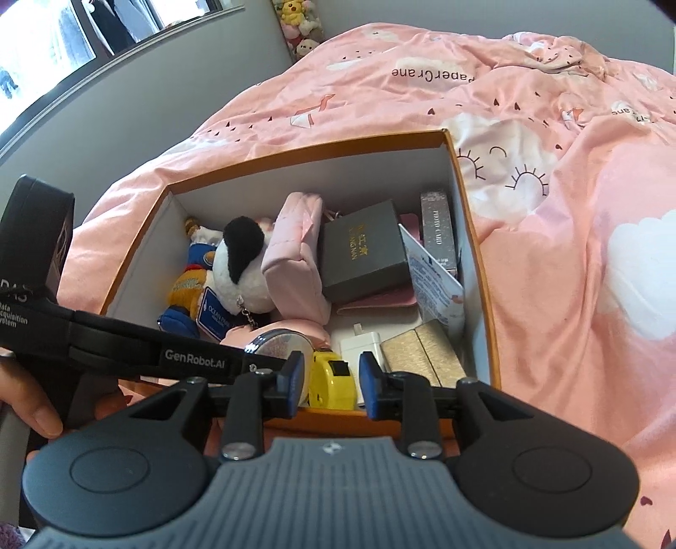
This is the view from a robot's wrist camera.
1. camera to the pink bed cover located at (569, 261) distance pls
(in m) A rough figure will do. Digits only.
0.23
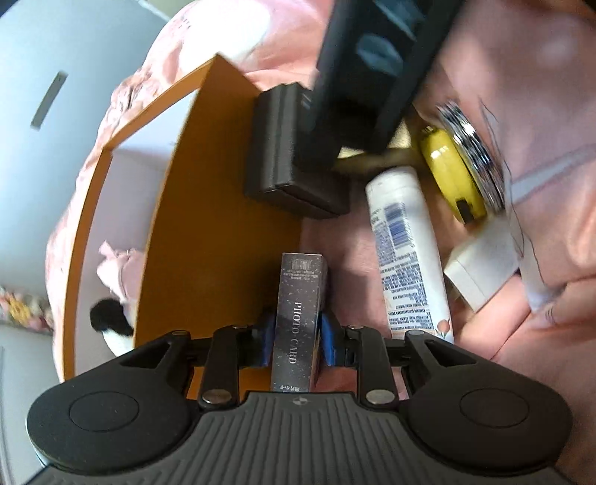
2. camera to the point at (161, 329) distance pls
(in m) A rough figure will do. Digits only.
0.12
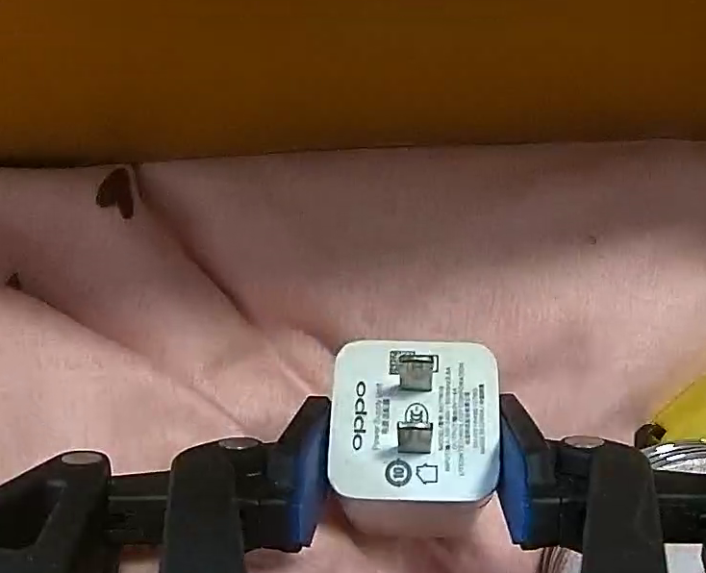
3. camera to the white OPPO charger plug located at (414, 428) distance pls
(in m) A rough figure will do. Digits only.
0.13
